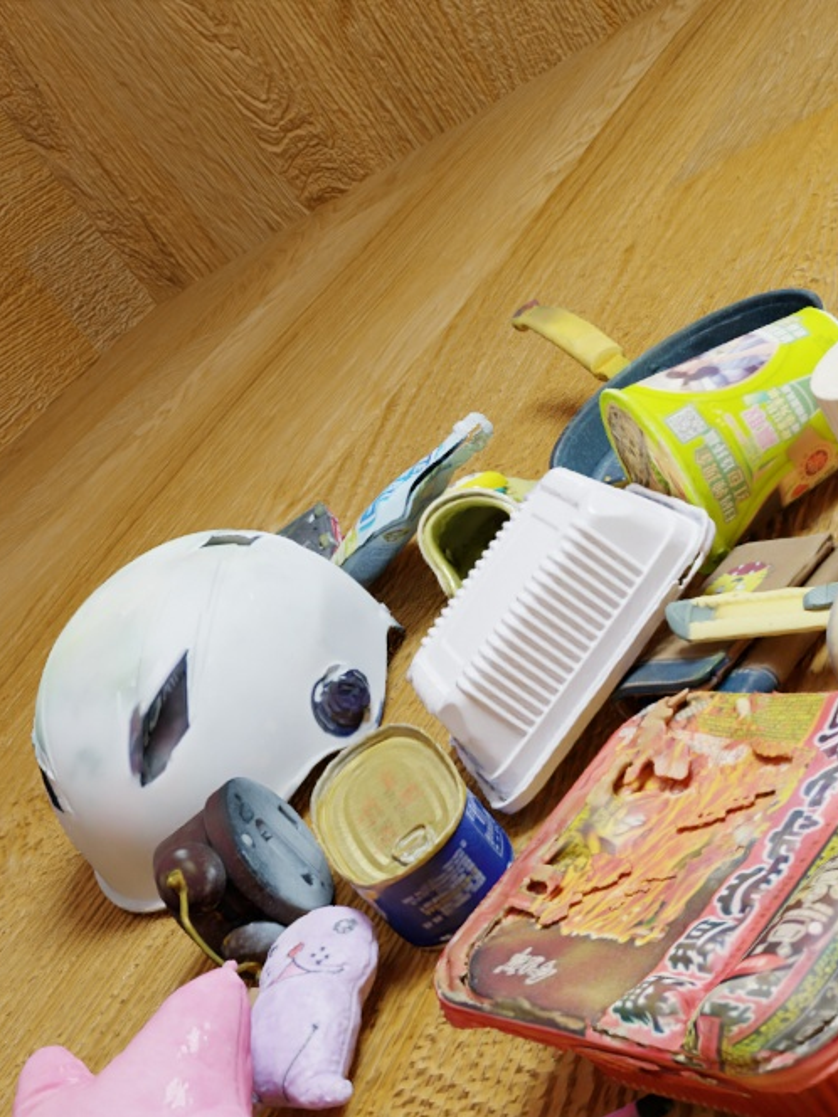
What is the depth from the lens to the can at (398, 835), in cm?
73.6
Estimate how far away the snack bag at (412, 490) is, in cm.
104.1
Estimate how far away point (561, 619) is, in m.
0.74
